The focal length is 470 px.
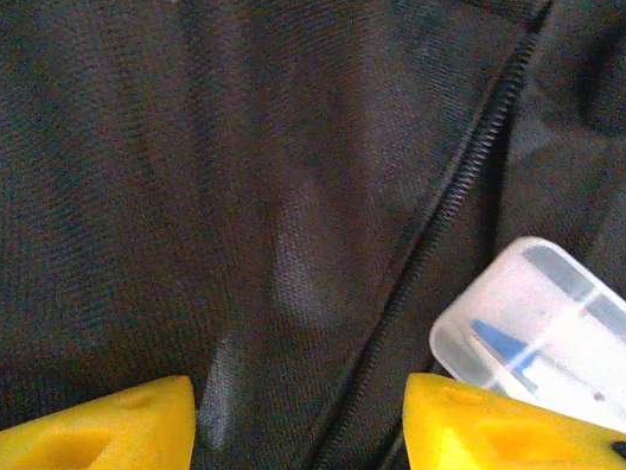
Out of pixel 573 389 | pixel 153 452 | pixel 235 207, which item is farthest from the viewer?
pixel 573 389

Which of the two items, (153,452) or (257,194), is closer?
(153,452)

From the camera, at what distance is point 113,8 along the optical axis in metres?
0.075

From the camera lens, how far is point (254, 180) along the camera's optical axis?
94mm

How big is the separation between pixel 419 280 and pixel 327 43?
2.36 inches

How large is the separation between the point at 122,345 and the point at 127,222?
0.023 m

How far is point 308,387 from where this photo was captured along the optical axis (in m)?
0.110

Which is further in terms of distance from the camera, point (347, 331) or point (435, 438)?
point (347, 331)

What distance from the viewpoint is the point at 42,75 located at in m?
0.075

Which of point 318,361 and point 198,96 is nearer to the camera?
point 198,96

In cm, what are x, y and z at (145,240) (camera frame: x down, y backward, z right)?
(0.1, -8.3, -3.1)

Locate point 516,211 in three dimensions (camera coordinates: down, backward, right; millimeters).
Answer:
(-6, -125, 53)

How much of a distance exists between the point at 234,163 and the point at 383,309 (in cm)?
5.2

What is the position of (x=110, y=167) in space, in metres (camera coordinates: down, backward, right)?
(-0.012, -0.079, -0.035)

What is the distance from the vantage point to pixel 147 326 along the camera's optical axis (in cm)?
8.5

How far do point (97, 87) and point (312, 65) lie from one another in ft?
0.145

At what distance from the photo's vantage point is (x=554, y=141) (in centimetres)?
12.2

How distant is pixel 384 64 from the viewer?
10.7 centimetres

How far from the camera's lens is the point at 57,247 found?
0.255 feet

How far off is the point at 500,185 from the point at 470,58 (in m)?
0.033

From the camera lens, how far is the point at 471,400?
79mm

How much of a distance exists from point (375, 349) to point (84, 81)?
0.086 m

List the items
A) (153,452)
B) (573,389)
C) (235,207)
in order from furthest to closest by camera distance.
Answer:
(573,389) > (235,207) > (153,452)
